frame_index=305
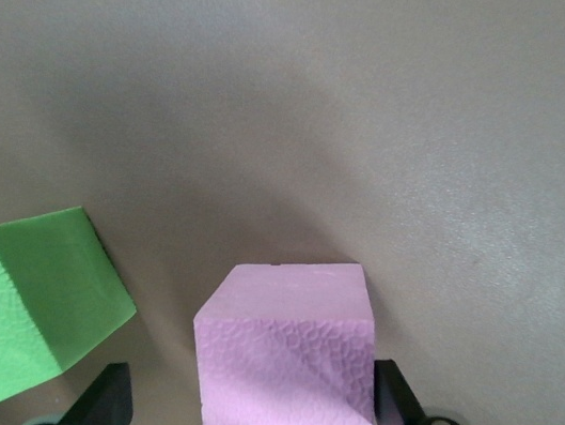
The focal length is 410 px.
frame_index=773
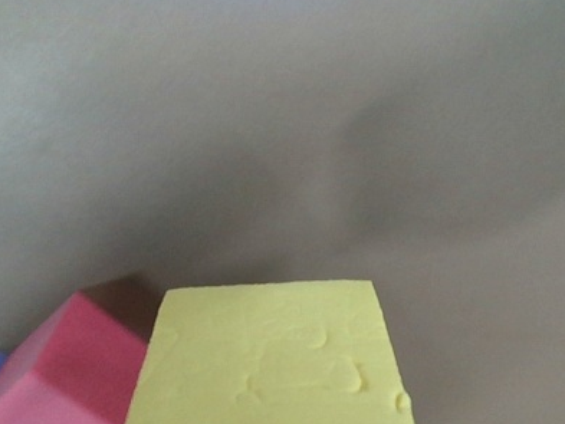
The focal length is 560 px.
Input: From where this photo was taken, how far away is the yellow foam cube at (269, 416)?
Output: approx. 112 mm
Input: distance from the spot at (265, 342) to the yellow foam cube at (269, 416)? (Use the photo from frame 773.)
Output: approx. 24 mm
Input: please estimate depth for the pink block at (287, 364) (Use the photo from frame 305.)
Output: approx. 132 mm
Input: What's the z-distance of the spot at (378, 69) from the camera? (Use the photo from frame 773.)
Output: approx. 228 mm
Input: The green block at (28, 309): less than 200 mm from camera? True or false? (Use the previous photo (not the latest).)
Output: true
